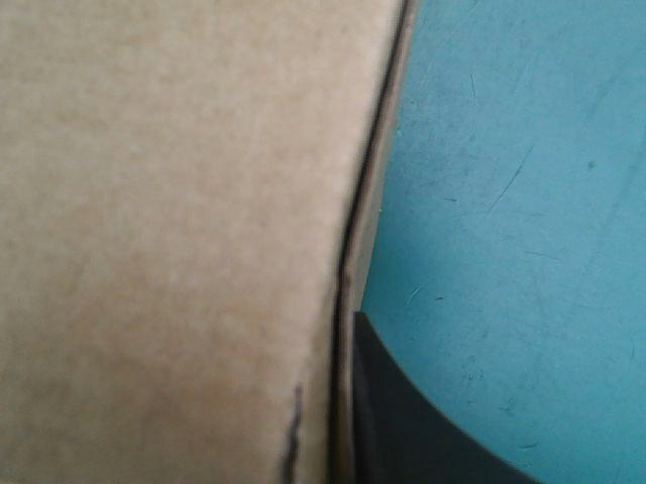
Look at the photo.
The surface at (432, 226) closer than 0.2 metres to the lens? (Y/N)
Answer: N
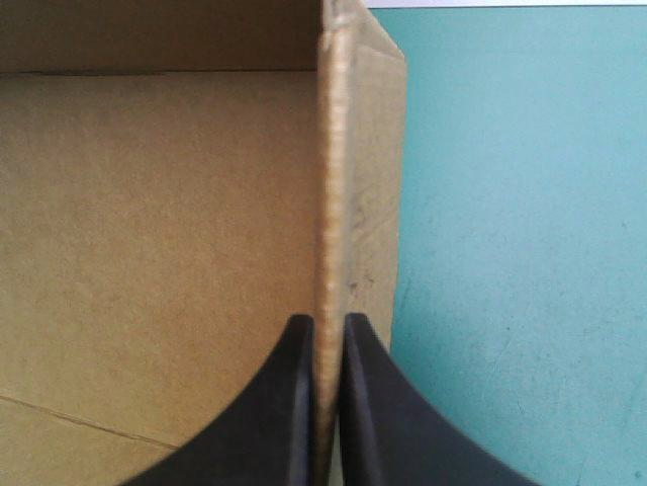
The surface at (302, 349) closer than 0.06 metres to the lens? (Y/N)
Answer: N
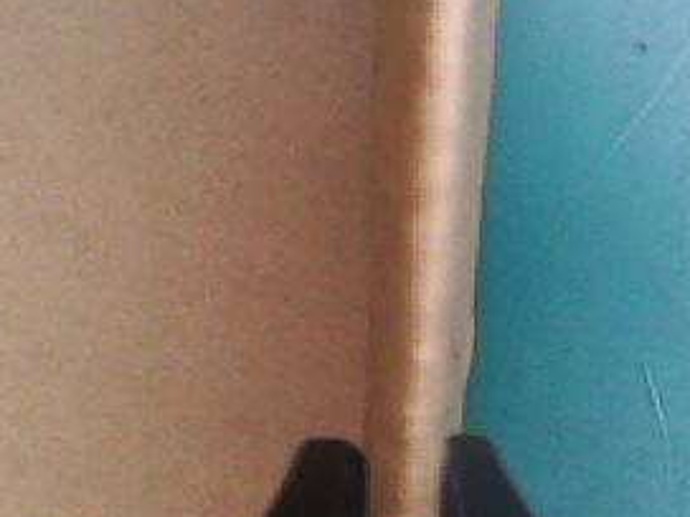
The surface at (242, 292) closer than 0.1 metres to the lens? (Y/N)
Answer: N
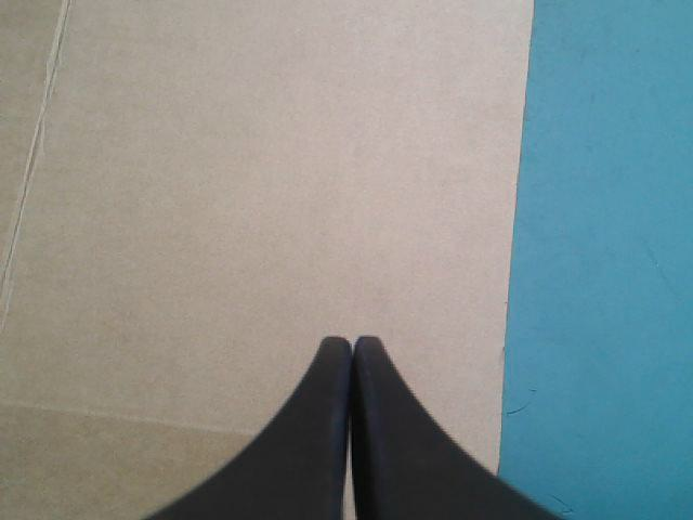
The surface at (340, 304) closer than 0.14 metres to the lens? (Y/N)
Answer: N
